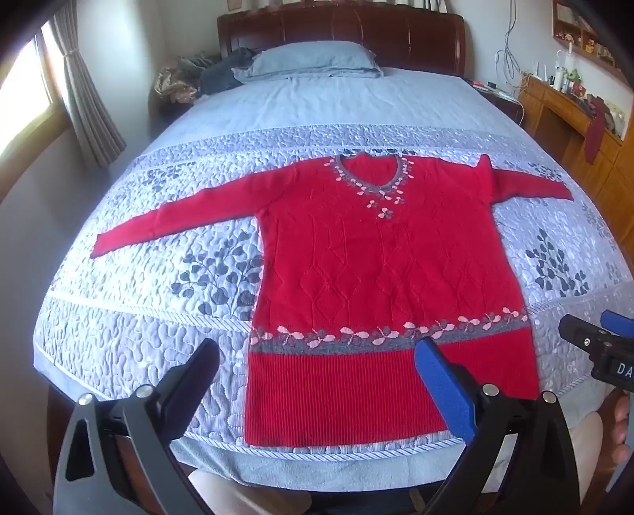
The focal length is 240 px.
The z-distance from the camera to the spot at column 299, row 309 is 309 mm.
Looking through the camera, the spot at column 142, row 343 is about 279 mm away.
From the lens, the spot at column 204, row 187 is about 510 mm away.
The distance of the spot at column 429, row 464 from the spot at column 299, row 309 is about 262 mm.
